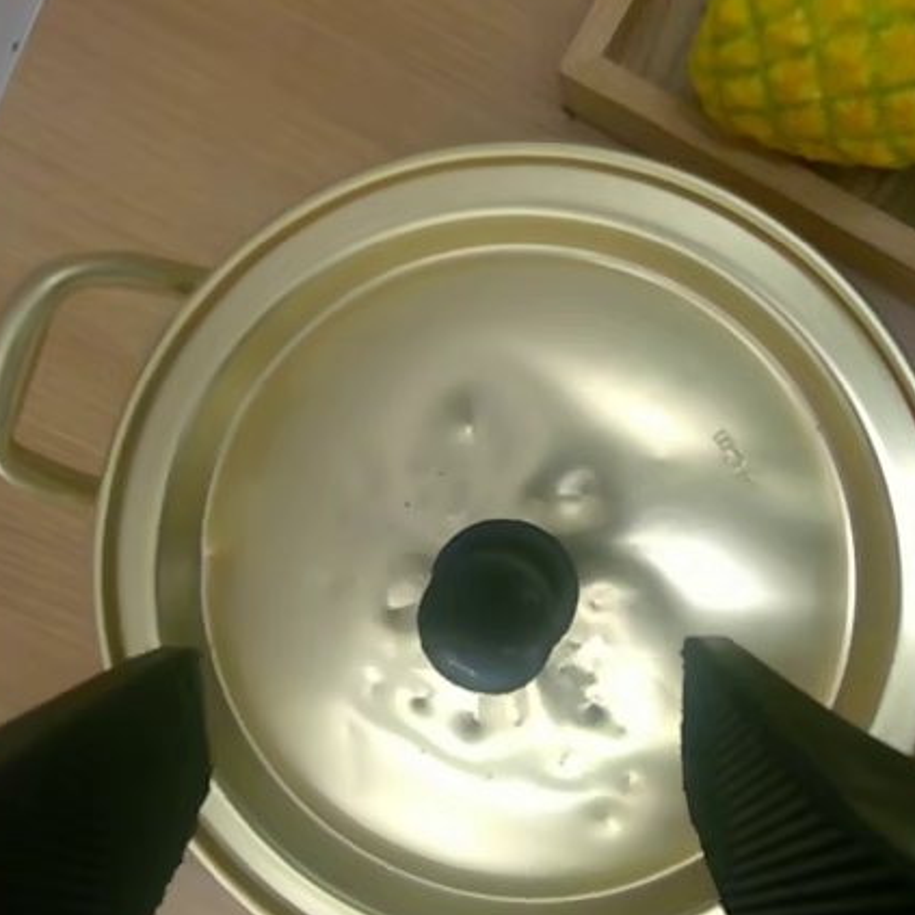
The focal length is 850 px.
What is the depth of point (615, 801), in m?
0.168
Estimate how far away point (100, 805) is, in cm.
9.0
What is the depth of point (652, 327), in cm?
16.1
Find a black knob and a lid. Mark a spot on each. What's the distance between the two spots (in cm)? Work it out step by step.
Black knob: pixel (498, 602), depth ≈ 13.7 cm
Lid: pixel (565, 342), depth ≈ 16.2 cm
Offset across the image ≈ 4.8 cm
Depth offset = 16.2 − 13.7 = 2.5 cm
Straight-line distance = √(offset across the image² + depth offset²) = √(4.8² + 2.5²) = 5.4 cm
